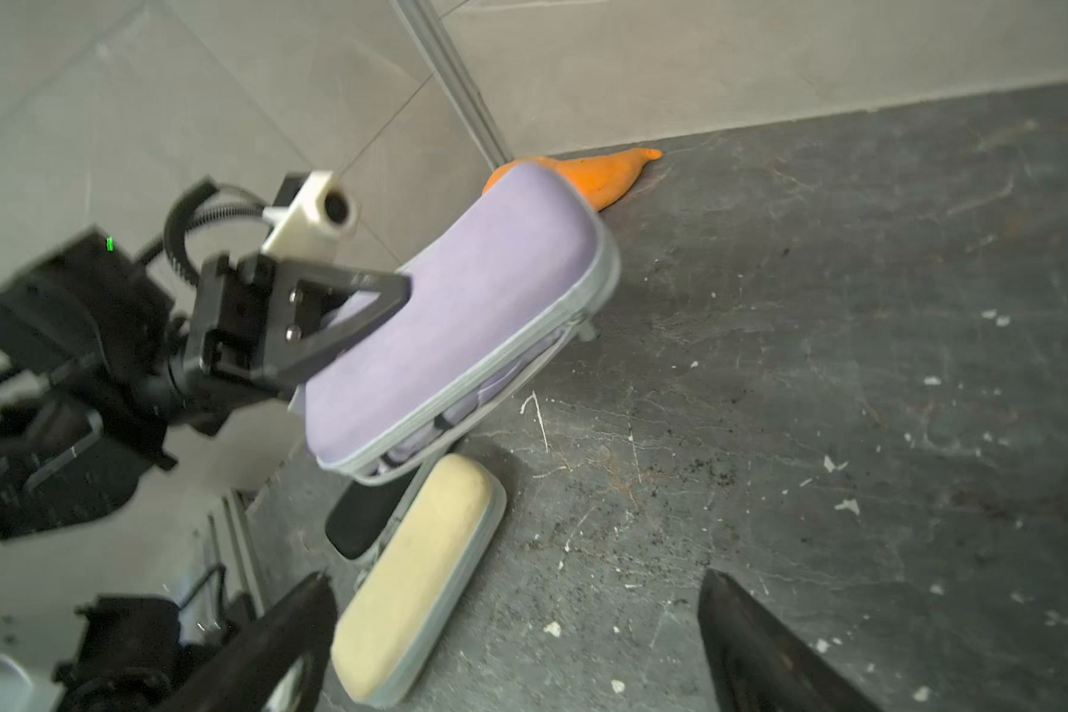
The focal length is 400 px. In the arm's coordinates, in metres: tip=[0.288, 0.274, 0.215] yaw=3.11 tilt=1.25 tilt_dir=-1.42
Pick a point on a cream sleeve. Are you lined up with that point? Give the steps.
Cream sleeve: at (417, 573)
Where the gripper would land if it went straight down: (696, 689)
Error right in the picture: about -0.180 m
Error up in the picture: about 0.069 m
Picture right, in the arm's axes = (cos(yaw), sin(yaw)) = (cos(3.11), sin(3.11)) = (-1.000, 0.032)
Picture up, in the arm's axes = (-sin(yaw), cos(yaw)) = (-0.032, -1.000)
Move = error right * picture right + error up * picture up = -0.180 * (-1.000, 0.032) + 0.069 * (-0.032, -1.000) = (0.178, -0.075) m
New position = tip + move = (0.288, 0.274) + (0.178, -0.075) = (0.466, 0.199) m
Distance to move = sqrt(0.178^2 + (-0.075)^2) = 0.193 m
Lined up (within 0.02 m)? 0.193 >= 0.02, so no
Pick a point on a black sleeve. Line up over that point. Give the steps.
Black sleeve: at (365, 517)
Where the gripper would land if it went straight down: (696, 689)
Error right in the picture: about -0.257 m
Error up in the picture: about 0.125 m
Picture right, in the arm's axes = (cos(yaw), sin(yaw)) = (cos(3.11), sin(3.11)) = (-1.000, 0.032)
Picture up, in the arm's axes = (-sin(yaw), cos(yaw)) = (-0.032, -1.000)
Move = error right * picture right + error up * picture up = -0.257 * (-1.000, 0.032) + 0.125 * (-0.032, -1.000) = (0.253, -0.133) m
New position = tip + move = (0.288, 0.274) + (0.253, -0.133) = (0.541, 0.141) m
Distance to move = sqrt(0.253^2 + (-0.133)^2) = 0.286 m
Lined up before moving (within 0.02 m)? 0.286 >= 0.02, so no
